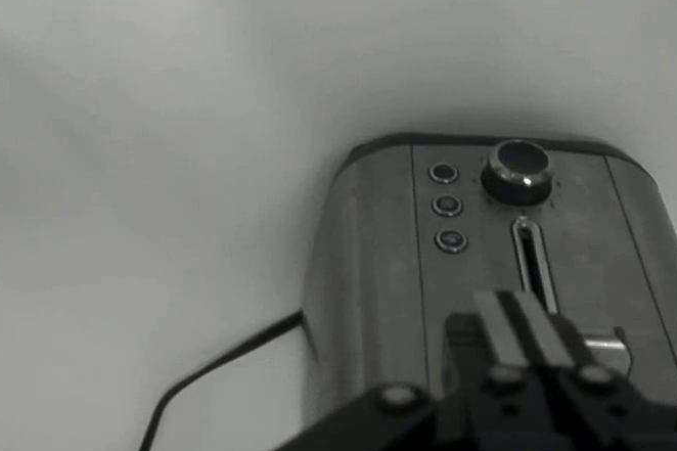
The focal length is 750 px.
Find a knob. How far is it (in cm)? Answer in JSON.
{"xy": [514, 176], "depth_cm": 28.5}
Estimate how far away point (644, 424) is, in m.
0.115
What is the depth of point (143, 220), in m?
0.374
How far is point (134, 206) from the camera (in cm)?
36.8
